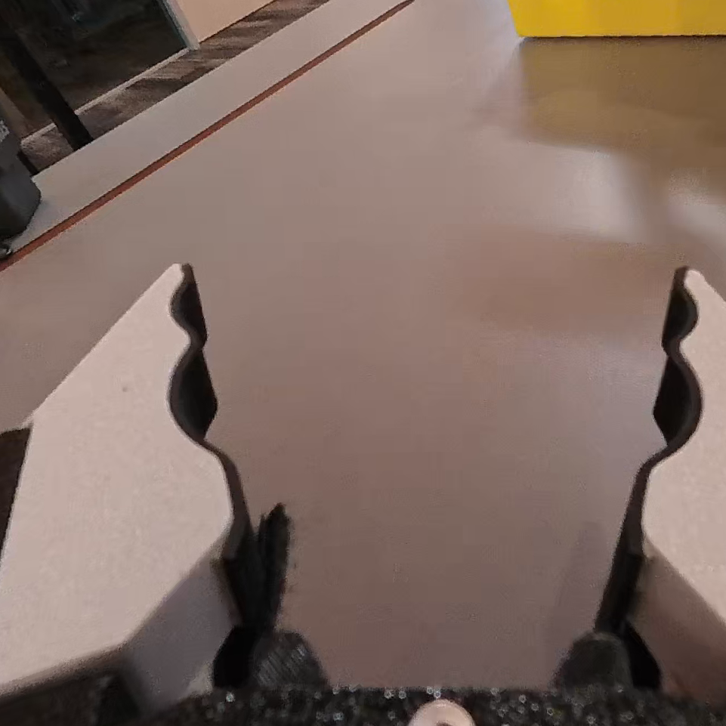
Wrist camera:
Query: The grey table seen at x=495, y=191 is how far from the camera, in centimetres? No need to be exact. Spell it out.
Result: thirty-one centimetres
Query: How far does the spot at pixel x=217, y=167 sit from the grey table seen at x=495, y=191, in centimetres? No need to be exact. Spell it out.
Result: twenty-five centimetres
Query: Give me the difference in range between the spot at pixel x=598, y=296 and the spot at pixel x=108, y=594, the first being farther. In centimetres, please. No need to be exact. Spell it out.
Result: sixteen centimetres
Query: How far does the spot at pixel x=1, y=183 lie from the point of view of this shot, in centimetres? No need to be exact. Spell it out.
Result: fifty centimetres
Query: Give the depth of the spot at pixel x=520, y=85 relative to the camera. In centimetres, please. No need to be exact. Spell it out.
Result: thirty-nine centimetres
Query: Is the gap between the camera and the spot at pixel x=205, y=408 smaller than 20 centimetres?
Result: yes
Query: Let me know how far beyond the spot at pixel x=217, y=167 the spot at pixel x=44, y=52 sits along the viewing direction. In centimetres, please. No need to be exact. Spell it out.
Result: three hundred six centimetres
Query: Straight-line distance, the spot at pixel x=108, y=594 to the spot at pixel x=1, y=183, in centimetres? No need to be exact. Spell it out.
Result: fifty-two centimetres
